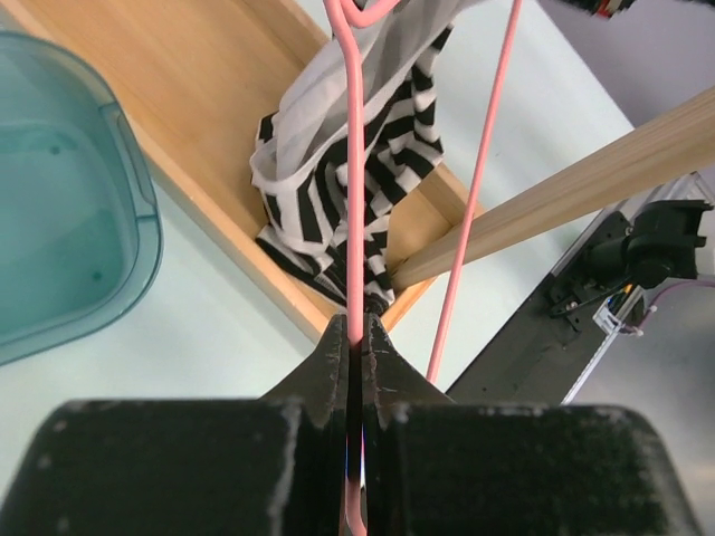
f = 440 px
### How far away from the viewer does point (x=261, y=325) sit? Use cm. Just the number.
43.8

### Which one is deeper in the image, point (x=533, y=446) or point (x=664, y=419)?
point (x=664, y=419)

### the depth at point (x=173, y=226)? Use cm. Just the number.
42.8

